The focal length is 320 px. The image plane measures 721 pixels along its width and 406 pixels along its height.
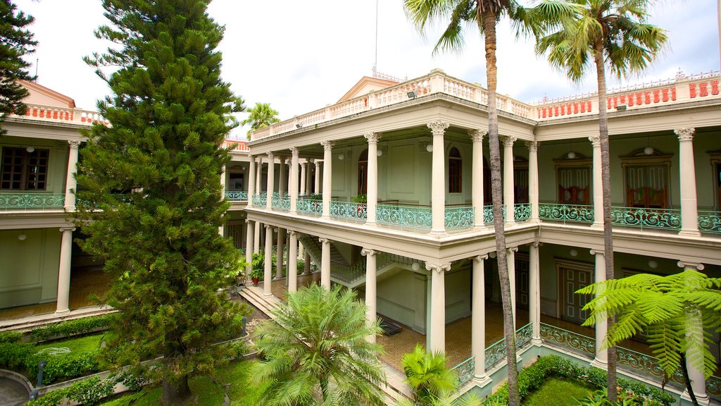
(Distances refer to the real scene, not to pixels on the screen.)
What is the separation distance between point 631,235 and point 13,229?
25.2 meters

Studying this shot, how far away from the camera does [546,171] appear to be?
15070 mm

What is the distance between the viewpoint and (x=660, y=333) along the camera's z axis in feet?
16.3

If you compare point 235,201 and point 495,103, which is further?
point 235,201

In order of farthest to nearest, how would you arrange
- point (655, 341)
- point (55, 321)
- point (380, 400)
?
point (55, 321) → point (380, 400) → point (655, 341)

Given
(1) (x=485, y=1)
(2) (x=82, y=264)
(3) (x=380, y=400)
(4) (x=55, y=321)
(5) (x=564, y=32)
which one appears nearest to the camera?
(3) (x=380, y=400)

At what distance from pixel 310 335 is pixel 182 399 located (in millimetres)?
5790

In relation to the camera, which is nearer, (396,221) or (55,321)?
(396,221)

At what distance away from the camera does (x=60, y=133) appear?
48.2 feet

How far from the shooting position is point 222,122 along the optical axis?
9.31 meters

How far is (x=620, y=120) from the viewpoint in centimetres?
1084

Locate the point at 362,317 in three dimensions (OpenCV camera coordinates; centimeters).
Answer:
(4, 249, 701)

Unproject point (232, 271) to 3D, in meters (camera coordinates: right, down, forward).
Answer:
(-3.83, 2.05, 9.62)

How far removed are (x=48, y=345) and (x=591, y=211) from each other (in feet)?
70.1

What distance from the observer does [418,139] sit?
12.9m

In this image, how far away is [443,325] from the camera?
9156mm

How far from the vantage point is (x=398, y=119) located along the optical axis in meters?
10.0

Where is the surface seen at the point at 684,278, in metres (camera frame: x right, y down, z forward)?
(5.85, 1.36, 5.83)

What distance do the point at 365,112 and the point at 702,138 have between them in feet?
38.2

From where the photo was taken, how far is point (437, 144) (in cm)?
917

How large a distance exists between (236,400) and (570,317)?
14.0 metres

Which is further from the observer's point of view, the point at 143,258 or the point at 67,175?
the point at 67,175

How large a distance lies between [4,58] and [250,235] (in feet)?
40.8
